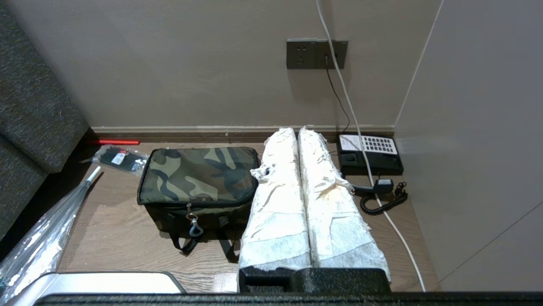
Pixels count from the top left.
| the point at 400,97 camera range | 90.2 cm |
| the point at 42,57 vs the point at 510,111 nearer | The point at 510,111 |
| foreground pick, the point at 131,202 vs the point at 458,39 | The point at 458,39 |
